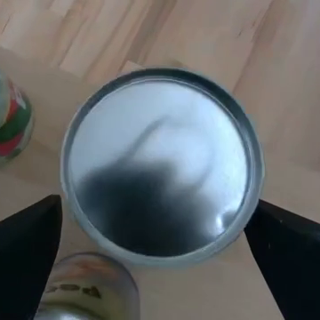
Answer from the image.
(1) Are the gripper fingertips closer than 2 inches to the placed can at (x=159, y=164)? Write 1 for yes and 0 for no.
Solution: 1
